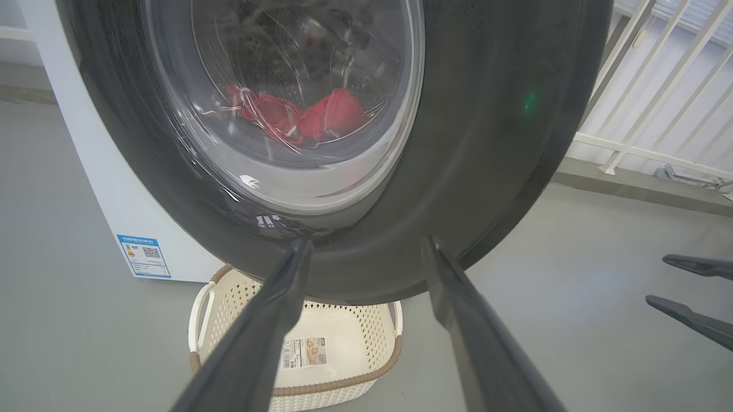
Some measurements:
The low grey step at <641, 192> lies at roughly 50 inches from the camera.
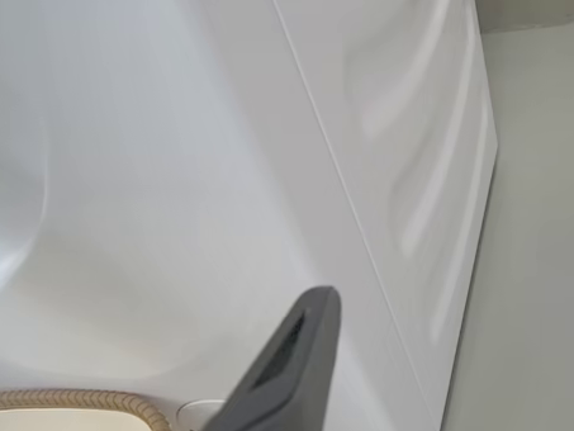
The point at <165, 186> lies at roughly 11 inches from the camera.
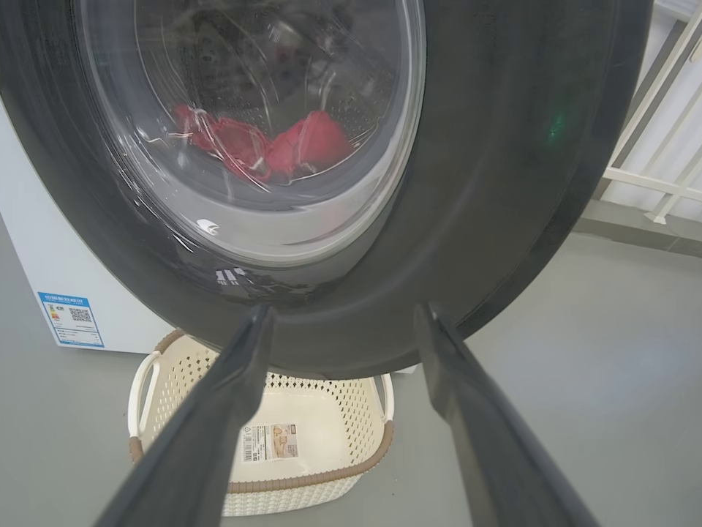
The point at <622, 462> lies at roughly 23 inches from the camera.
